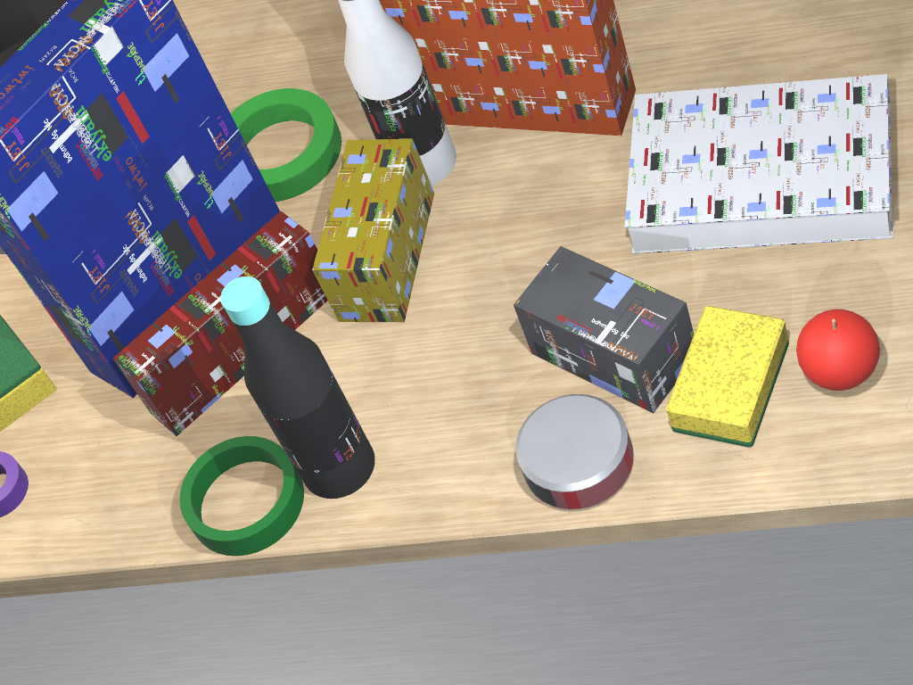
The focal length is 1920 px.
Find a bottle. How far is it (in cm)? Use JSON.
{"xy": [299, 395], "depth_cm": 137.9}
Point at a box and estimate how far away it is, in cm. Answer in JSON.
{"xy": [205, 336], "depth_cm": 152.3}
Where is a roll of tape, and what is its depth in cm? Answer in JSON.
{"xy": [313, 155], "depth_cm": 167.1}
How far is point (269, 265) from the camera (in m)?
1.53
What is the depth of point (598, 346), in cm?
142.9
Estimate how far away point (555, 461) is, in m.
1.42
